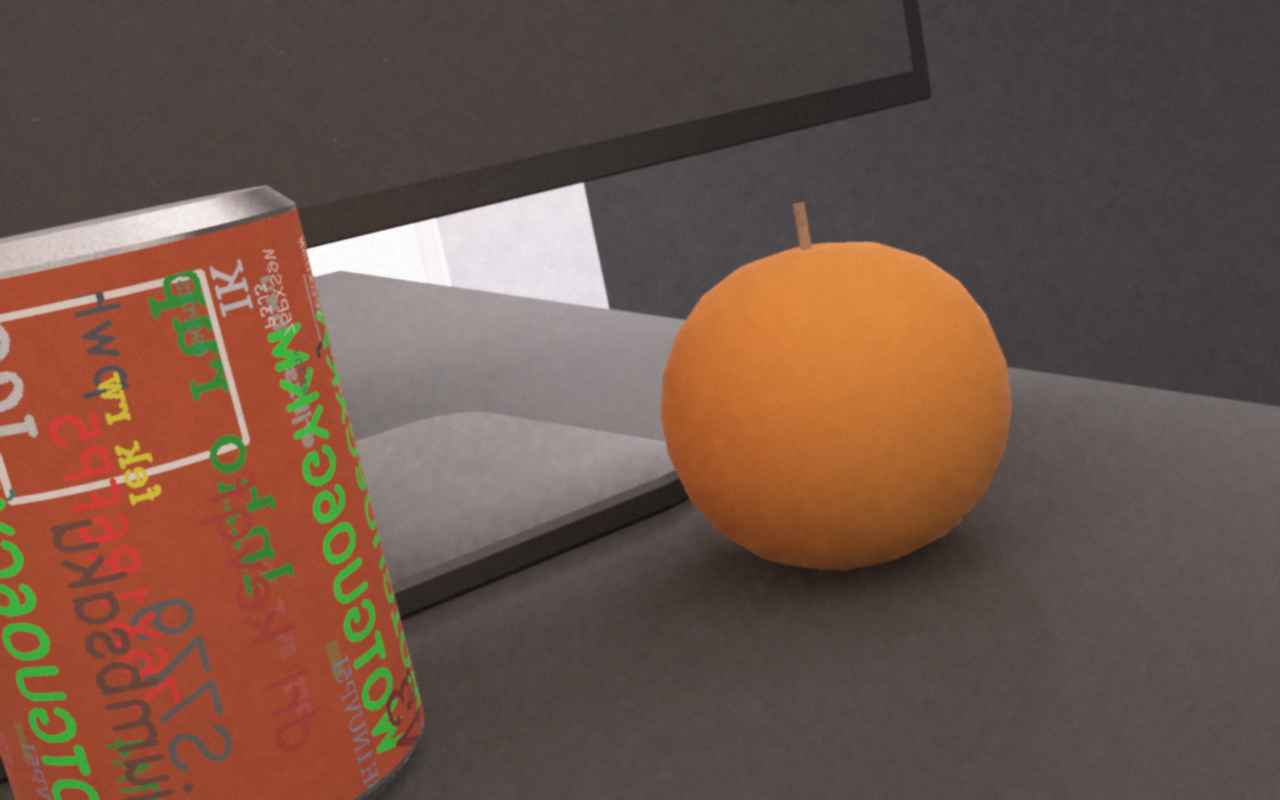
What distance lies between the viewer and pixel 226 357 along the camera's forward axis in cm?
21.9

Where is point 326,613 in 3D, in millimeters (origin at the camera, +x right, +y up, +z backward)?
(-54, -37, -234)

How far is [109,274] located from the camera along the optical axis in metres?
0.208

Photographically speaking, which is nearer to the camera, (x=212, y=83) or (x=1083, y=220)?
(x=212, y=83)

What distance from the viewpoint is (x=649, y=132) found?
18.22 inches

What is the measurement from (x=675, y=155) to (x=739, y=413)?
20.7 centimetres

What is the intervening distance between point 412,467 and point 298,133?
0.375ft

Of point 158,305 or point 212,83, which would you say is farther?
point 212,83

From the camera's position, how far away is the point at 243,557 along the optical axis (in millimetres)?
223

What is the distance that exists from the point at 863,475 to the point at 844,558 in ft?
0.083

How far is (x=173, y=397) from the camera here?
214 millimetres

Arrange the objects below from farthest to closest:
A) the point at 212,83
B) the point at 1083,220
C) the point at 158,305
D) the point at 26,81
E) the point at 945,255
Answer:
the point at 945,255 → the point at 1083,220 → the point at 212,83 → the point at 26,81 → the point at 158,305

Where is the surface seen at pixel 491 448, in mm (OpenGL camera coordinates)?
(-49, -16, -450)

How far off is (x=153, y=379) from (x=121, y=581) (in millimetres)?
32

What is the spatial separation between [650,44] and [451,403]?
19.5cm

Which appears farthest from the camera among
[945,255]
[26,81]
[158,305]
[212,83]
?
[945,255]

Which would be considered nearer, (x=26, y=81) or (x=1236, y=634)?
(x=1236, y=634)

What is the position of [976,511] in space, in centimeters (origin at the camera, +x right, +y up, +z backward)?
(8.1, -2.7, -33.1)

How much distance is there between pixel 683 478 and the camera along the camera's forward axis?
304 mm

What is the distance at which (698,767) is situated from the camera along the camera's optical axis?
23.5 cm

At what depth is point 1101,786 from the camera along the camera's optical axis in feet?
0.673

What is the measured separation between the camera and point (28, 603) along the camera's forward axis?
0.712ft

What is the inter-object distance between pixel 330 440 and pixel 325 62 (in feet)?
0.630
